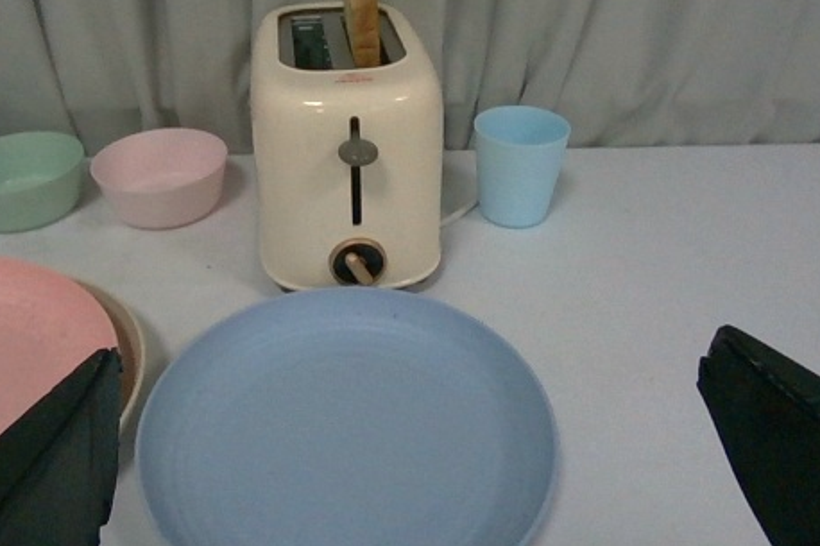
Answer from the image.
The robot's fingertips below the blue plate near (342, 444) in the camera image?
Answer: No
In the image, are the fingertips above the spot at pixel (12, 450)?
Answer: Yes
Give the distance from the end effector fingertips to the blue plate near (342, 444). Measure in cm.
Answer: About 32.5 centimetres
